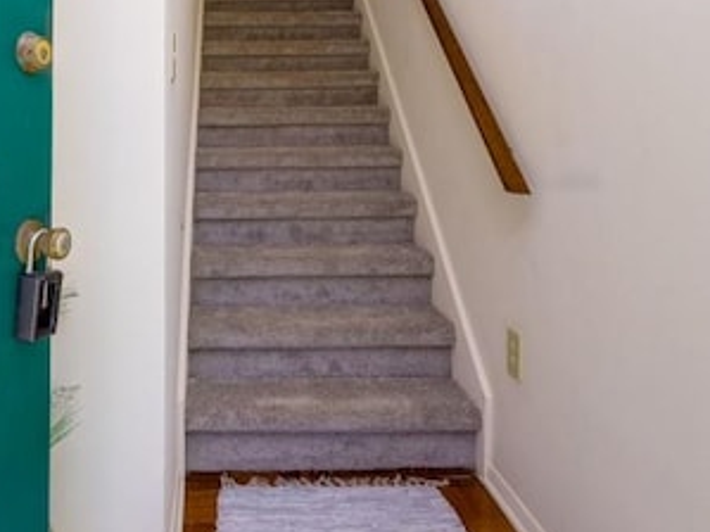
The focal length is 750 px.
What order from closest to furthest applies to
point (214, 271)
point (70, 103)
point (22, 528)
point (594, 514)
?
point (22, 528) → point (70, 103) → point (594, 514) → point (214, 271)

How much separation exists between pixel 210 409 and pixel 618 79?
1369 millimetres

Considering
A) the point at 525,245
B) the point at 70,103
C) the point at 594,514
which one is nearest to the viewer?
the point at 70,103

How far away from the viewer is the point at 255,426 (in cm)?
216

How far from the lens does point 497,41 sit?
6.71 ft

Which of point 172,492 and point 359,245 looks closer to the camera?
point 172,492

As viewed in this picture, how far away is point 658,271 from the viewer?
1414mm

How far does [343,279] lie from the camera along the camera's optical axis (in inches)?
103

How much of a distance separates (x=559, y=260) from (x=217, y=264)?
121 centimetres

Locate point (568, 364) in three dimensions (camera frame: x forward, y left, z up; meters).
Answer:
(1.76, -0.45, -0.21)

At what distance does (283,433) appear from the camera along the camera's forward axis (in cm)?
218

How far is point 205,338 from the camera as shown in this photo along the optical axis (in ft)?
7.61

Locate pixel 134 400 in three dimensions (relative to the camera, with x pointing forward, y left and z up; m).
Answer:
(1.50, 0.45, -0.27)

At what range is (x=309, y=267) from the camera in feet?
8.45

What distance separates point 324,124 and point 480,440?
149 centimetres

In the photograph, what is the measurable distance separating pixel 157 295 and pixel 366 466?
3.30ft

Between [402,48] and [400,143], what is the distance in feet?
1.25

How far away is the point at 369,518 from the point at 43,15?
1.51 m

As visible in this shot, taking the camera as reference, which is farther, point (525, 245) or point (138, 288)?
point (525, 245)

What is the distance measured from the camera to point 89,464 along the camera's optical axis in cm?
150

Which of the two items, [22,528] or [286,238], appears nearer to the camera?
[22,528]

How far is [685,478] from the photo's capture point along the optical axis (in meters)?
1.39

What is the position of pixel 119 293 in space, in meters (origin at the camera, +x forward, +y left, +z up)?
(1.46, 0.48, -0.06)
